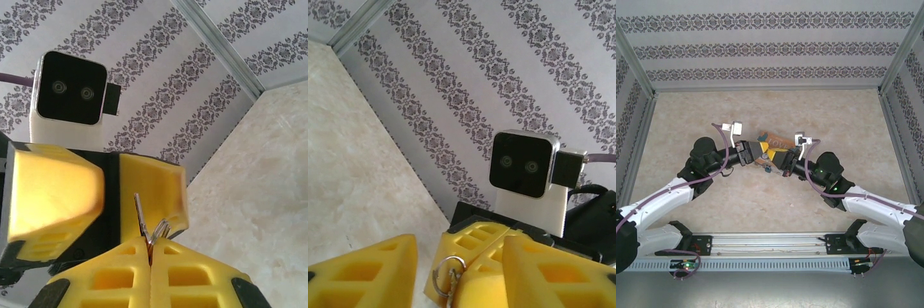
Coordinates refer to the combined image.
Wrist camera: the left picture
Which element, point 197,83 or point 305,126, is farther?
point 197,83

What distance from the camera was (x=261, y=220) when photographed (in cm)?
42.7

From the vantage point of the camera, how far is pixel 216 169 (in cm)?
65.7

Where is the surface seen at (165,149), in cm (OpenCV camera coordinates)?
(3.3, -1.4, 76.6)

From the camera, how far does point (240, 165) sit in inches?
23.22

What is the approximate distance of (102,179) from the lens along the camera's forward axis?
0.087m

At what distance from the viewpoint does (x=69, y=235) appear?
0.317 ft

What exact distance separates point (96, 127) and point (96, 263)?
11.9cm

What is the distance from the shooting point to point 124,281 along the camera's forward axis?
0.233ft

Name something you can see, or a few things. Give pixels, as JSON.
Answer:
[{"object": "key", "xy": [138, 208]}]

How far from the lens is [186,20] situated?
769 mm

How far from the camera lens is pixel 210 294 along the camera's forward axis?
0.191 feet

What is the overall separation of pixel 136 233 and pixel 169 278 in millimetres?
68

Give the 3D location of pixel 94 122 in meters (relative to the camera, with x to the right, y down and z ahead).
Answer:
(-0.042, -0.022, 0.174)

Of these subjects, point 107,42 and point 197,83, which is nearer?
point 107,42

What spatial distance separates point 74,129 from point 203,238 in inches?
16.16

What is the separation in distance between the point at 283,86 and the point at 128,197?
0.712 metres

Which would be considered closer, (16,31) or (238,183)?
(238,183)
